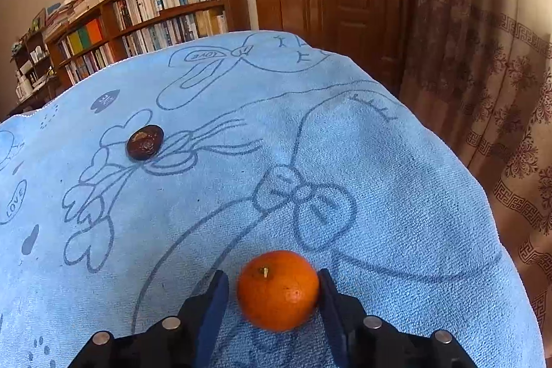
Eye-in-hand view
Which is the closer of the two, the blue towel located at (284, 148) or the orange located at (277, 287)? orange
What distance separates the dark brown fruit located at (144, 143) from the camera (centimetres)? 19.7
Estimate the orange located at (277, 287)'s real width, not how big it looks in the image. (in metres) 0.036
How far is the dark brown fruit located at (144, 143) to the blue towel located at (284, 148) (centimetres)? 12.7
